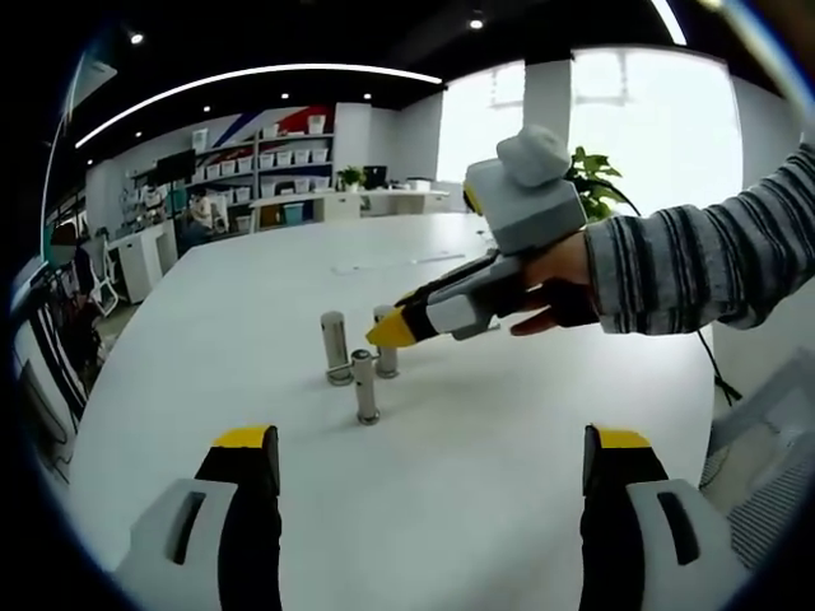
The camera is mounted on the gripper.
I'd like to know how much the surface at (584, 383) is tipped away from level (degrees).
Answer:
0 deg.
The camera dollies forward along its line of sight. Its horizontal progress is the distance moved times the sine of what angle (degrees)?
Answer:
63 deg.
